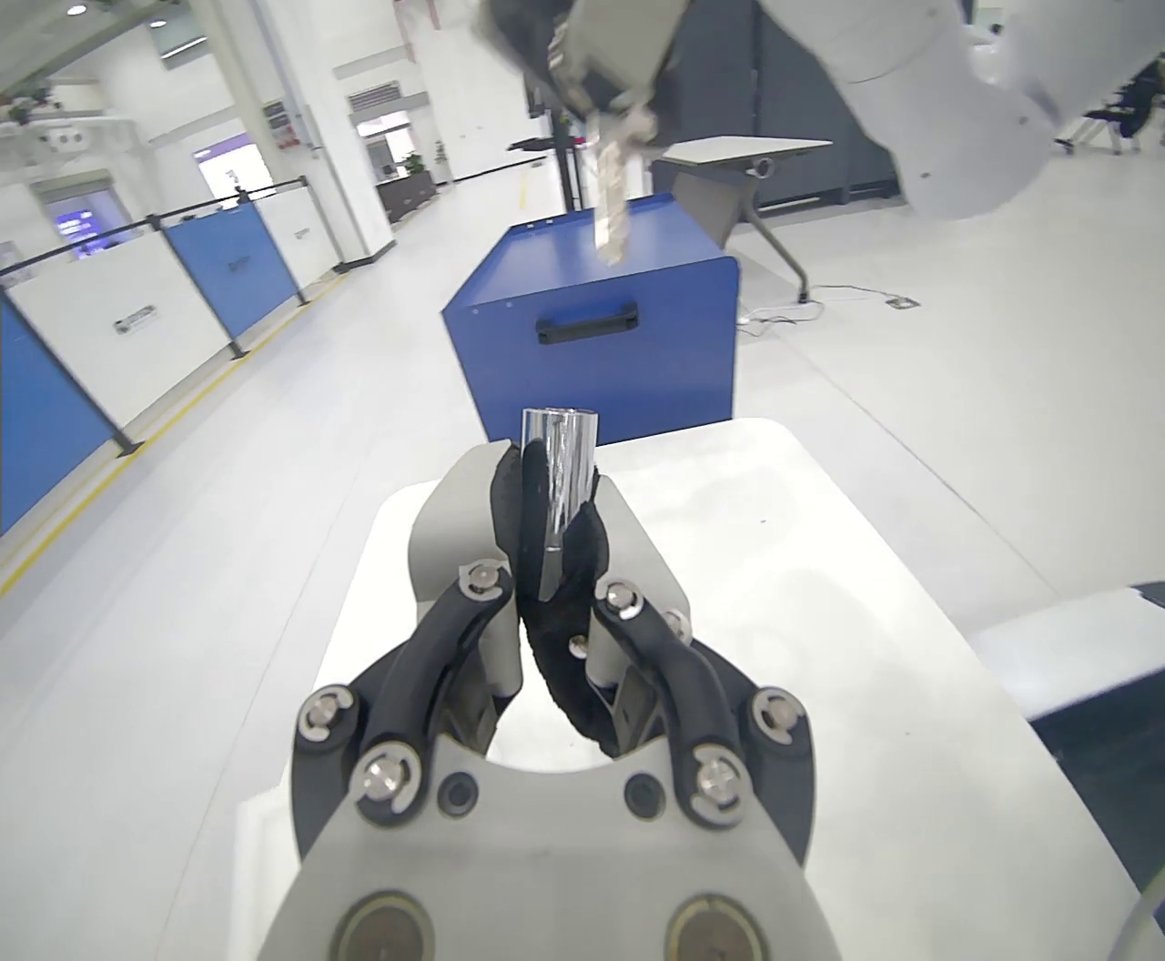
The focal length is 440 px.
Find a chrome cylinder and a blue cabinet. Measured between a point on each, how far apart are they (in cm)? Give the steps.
Chrome cylinder: pixel (561, 459), depth ≈ 11.1 cm
Blue cabinet: pixel (589, 338), depth ≈ 62.0 cm
Gap across the image ≈ 21.1 cm
Depth gap = 62.0 − 11.1 = 50.9 cm
Straight-line distance = √(gap across the image² + depth gap²) = √(21.1² + 50.9²) = 55.1 cm
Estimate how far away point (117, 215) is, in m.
4.013
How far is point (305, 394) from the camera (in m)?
2.701
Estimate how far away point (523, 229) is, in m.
1.070
